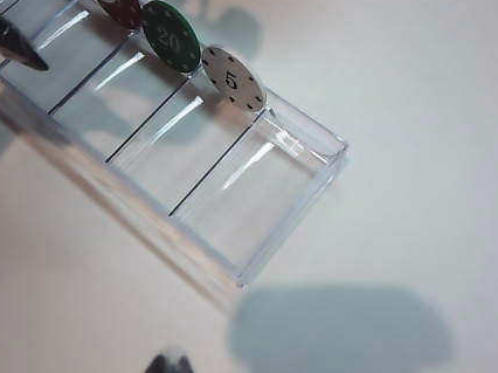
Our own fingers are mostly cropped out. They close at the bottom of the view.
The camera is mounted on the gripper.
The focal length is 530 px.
Along the camera's viewing axis, the green chip is 25.7 centimetres out.
